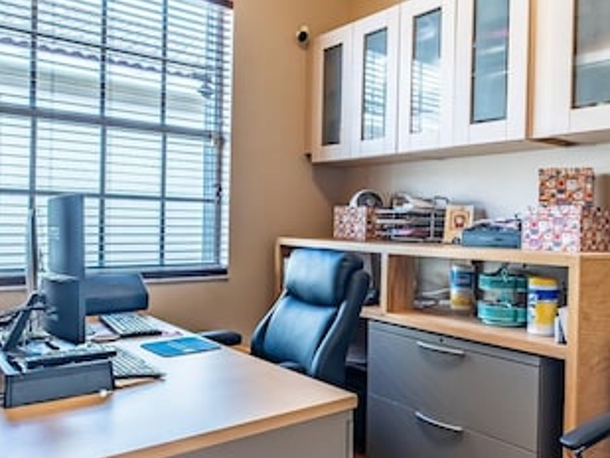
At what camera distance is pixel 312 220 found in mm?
3656

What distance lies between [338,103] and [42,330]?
6.69 feet

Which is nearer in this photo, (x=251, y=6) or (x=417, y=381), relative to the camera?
(x=417, y=381)

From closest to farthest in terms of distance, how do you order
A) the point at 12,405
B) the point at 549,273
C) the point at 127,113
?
the point at 12,405 → the point at 549,273 → the point at 127,113

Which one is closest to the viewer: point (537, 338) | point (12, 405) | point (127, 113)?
point (12, 405)

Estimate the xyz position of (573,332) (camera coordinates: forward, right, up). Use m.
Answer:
(1.91, 0.95, -0.36)

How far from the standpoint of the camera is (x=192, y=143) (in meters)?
3.22

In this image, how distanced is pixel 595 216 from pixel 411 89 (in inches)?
44.7

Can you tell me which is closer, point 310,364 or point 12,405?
point 12,405

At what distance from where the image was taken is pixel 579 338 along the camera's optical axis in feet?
6.24

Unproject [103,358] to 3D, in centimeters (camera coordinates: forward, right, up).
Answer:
(162, -53, -35)

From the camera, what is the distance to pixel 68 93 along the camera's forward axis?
2.87 meters

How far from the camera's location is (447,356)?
2.32m

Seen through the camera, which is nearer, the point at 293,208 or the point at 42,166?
the point at 42,166

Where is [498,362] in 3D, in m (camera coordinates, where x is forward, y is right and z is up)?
(2.12, 0.75, -0.51)

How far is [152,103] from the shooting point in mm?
3095

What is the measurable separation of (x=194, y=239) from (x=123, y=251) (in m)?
0.38

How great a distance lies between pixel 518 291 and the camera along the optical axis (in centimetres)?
235

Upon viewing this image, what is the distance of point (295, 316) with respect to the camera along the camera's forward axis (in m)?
2.34

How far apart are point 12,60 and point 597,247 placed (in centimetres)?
264

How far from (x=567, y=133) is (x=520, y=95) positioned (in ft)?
0.85

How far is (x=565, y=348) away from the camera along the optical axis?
6.34 ft

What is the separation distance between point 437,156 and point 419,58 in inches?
21.2
